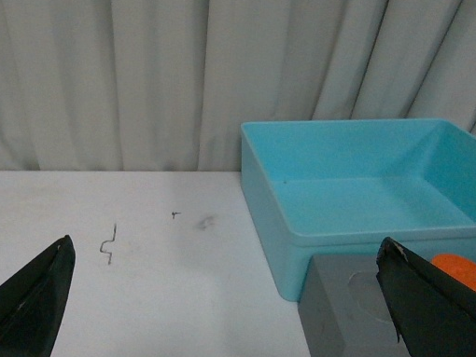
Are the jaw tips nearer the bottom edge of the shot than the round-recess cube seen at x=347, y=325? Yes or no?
No
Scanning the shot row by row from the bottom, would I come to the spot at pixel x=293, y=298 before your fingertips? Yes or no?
Yes
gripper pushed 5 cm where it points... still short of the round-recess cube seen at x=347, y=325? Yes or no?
Yes
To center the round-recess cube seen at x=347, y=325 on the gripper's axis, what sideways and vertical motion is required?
11.4 cm to the right / 17.6 cm down
